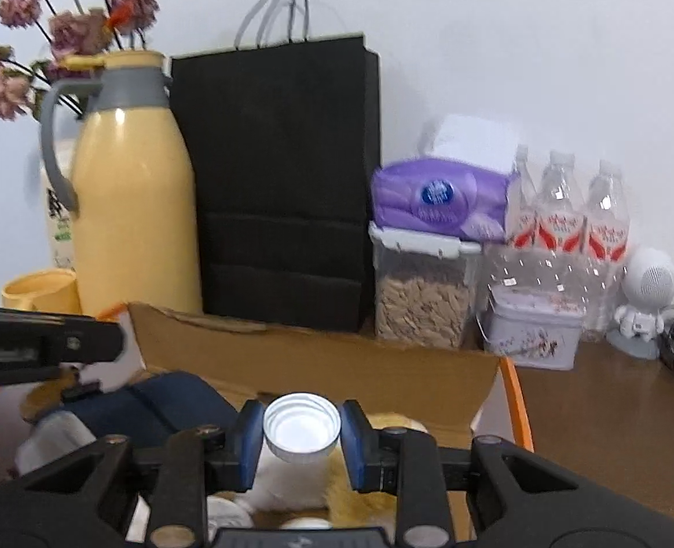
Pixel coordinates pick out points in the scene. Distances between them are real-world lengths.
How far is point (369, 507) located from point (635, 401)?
341 mm

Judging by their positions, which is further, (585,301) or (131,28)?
(585,301)

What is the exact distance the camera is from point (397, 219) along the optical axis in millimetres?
425

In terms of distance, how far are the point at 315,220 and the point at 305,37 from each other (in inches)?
10.44

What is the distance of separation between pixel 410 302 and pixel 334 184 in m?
0.146

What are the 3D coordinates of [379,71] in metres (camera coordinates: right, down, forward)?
(0.058, -0.259, 0.507)

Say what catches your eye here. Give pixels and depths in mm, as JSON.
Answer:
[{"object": "white jar", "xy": [302, 429], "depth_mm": 132}, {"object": "tabletop", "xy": [648, 412], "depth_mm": 329}, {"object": "yellow-white plush toy", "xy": [359, 509], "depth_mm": 175}, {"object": "white cloth", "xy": [54, 438], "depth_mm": 152}]

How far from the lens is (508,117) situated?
0.482 meters

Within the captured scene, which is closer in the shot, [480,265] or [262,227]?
[480,265]

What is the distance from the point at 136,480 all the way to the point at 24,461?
0.432 ft

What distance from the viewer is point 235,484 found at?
0.086 metres

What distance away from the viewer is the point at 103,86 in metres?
0.347

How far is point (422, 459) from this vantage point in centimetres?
8.1

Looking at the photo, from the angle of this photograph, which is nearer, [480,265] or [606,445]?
[606,445]

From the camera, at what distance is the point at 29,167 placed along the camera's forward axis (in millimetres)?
695

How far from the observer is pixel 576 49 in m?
0.432

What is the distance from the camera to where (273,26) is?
519mm

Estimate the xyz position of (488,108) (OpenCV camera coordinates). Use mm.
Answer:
(191, -207, 486)
